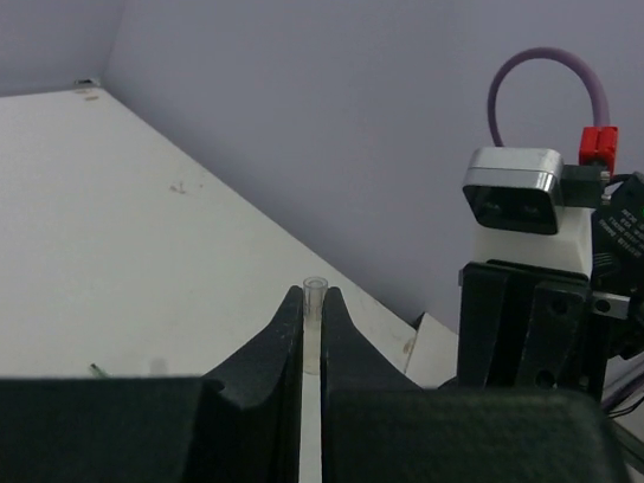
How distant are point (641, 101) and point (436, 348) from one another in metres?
0.460

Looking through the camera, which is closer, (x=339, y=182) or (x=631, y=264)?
(x=631, y=264)

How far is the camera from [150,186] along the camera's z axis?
0.694 metres

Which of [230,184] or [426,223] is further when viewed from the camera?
[230,184]

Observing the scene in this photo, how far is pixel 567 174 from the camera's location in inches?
7.87

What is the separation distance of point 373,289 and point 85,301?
48.0 centimetres

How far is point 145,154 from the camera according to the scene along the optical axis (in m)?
0.747

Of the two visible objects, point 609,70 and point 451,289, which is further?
point 451,289

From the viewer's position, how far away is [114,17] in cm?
80.1

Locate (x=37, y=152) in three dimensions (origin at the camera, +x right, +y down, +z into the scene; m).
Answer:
(-0.379, -0.119, 0.622)

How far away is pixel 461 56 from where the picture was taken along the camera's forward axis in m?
0.645

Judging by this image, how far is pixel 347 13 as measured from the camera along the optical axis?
0.682m

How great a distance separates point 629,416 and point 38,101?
4.097 feet

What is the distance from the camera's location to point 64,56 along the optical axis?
762 millimetres

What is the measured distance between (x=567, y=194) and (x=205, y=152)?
734mm

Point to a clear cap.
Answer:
(315,284)

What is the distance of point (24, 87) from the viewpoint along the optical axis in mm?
728

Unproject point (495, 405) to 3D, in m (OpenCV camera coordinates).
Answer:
(0.013, 0.013, 0.035)
